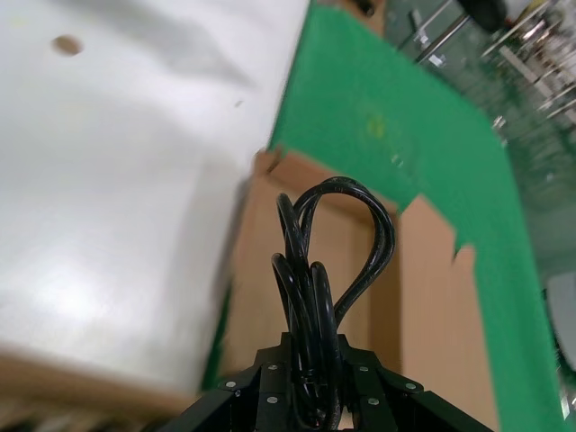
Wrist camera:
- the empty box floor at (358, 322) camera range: 0.422m
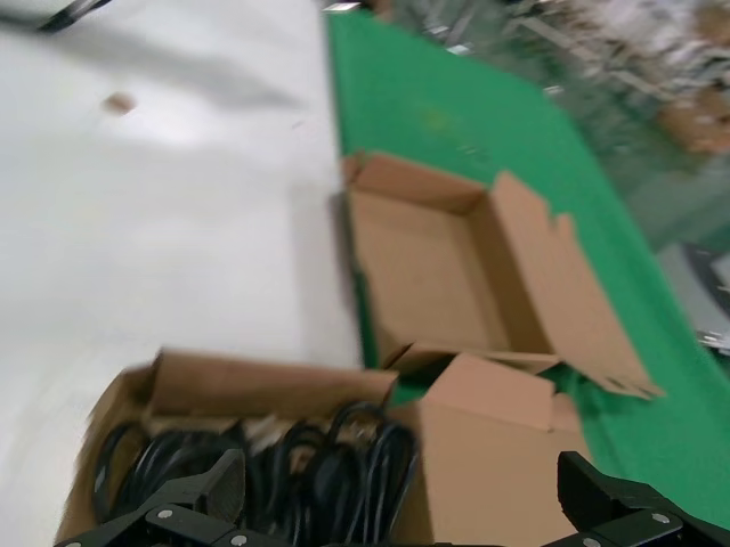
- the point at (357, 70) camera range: 0.718m
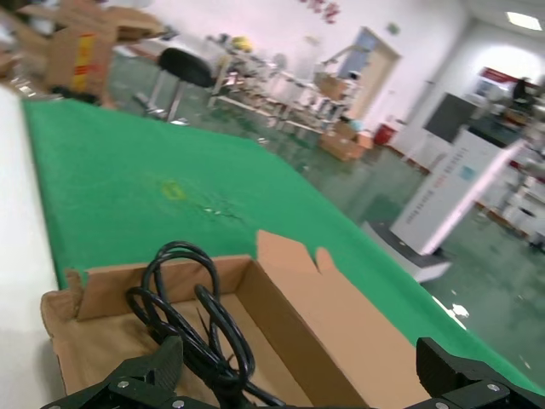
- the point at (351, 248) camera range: 0.651m
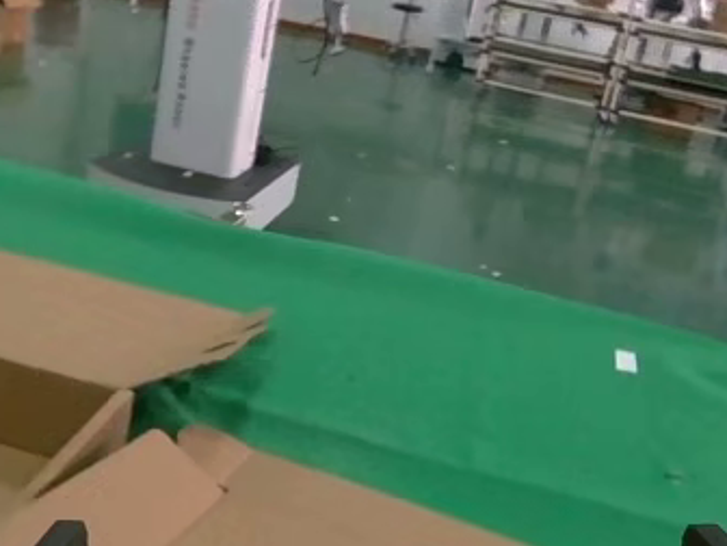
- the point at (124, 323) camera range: 0.591m
